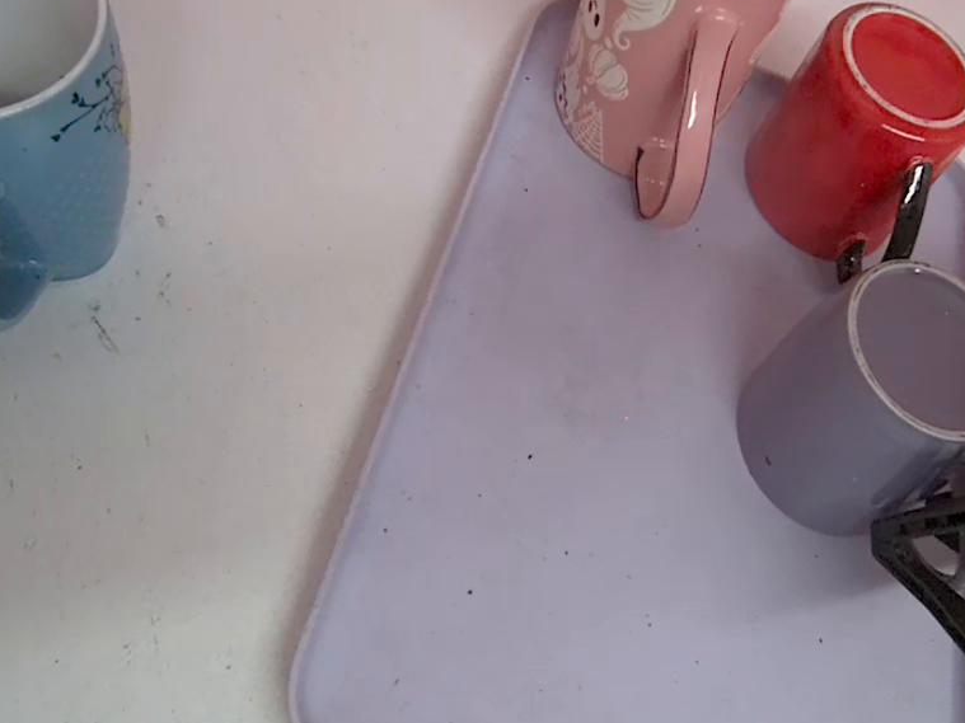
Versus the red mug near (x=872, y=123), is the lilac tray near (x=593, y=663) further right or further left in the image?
Left.
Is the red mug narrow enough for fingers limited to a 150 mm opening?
Yes.
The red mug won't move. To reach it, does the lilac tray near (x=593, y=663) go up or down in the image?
Up.
